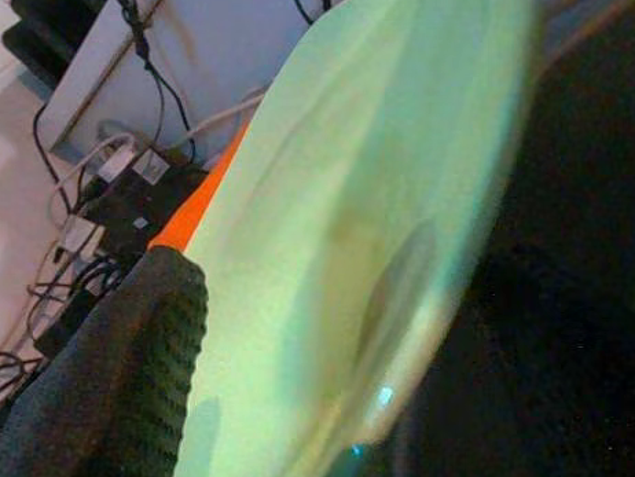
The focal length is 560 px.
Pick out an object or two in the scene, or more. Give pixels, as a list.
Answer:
- plate [380, 213]

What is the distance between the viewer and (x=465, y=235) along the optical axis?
0.075 metres

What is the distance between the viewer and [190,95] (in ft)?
2.012

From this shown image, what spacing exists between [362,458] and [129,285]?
41 millimetres

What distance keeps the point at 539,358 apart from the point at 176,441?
5.2 centimetres

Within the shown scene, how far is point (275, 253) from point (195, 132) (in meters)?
0.495

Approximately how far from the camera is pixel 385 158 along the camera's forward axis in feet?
0.497

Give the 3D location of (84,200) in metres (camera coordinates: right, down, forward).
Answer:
(-0.290, -0.048, 0.676)

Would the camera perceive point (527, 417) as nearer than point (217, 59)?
Yes

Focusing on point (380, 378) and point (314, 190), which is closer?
point (380, 378)

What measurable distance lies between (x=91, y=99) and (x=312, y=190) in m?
0.629

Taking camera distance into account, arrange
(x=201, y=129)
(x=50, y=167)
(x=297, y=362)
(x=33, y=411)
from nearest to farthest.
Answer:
(x=33, y=411) < (x=297, y=362) < (x=201, y=129) < (x=50, y=167)

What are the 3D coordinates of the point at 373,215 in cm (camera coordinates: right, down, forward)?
(1.5, -0.6, 14.8)

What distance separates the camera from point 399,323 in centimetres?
7.7

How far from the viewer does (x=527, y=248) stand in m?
0.090

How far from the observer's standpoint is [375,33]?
0.634 feet

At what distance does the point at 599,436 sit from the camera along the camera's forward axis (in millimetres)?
69

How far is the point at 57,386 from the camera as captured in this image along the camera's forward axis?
2.50 inches
